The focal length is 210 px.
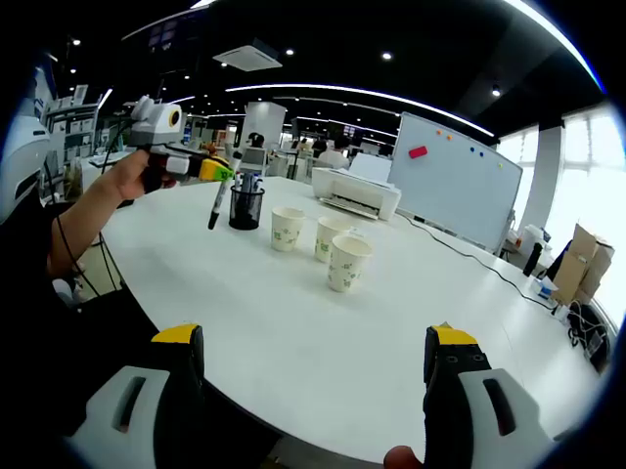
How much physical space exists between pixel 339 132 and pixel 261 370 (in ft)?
11.524

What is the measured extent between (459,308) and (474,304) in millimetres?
82

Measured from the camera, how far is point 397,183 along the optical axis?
44.55 inches

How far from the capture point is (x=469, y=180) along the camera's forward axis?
94.5 centimetres

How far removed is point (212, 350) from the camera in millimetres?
189

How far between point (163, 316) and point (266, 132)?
5695 mm

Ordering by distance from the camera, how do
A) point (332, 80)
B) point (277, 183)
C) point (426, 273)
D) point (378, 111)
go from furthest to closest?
point (378, 111) > point (332, 80) > point (277, 183) > point (426, 273)

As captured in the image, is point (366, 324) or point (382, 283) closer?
point (366, 324)

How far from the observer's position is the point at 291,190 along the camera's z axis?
1084mm

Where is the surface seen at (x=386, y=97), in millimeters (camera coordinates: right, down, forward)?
(1483, -2891, 3315)

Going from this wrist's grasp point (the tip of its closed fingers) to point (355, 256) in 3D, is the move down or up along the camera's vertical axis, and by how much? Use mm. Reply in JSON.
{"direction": "up", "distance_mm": 25}

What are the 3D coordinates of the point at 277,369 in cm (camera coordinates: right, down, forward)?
(-4.2, 14.8, 19.1)

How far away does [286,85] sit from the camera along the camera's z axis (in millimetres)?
3732

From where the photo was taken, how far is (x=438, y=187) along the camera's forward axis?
103.9cm

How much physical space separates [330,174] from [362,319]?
29.28 inches

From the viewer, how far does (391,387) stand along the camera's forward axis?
0.186m

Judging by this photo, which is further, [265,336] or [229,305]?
[229,305]

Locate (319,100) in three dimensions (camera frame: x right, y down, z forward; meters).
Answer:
(0.121, -3.733, 4.677)

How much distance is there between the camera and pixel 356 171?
114.0 cm

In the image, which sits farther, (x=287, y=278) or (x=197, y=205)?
(x=197, y=205)

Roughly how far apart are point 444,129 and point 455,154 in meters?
0.166

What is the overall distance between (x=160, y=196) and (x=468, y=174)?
5.080 ft

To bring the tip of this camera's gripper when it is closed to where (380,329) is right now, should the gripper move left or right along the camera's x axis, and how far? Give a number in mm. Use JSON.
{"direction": "right", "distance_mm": 91}

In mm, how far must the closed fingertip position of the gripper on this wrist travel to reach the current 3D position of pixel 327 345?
142

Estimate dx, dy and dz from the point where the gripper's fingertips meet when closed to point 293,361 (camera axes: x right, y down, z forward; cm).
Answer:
(-3.6, 9.0, 8.0)

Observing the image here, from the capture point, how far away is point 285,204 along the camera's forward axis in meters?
0.784

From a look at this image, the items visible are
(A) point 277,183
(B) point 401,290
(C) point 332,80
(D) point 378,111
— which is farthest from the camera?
(D) point 378,111
